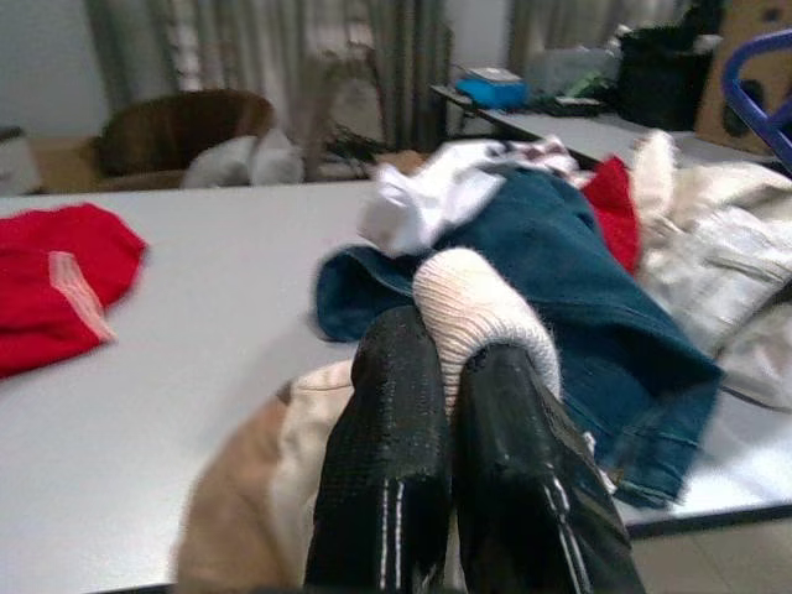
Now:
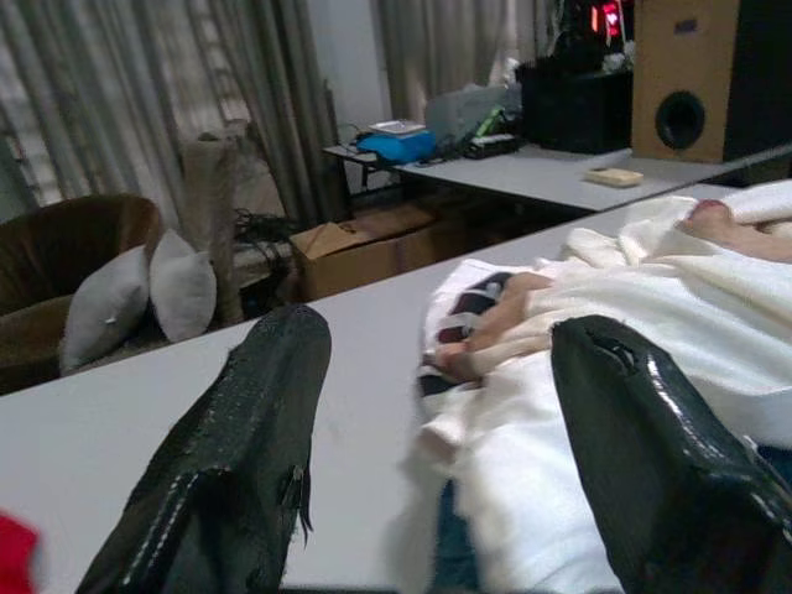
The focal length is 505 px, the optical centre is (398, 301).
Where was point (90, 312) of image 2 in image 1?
[201, 177]
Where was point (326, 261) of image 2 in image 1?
hidden
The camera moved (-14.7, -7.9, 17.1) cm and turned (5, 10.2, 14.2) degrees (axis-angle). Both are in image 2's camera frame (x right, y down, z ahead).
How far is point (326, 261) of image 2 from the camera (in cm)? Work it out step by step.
In image 1: hidden, so can't triangulate
Estimated depth ≈ 127.9 cm
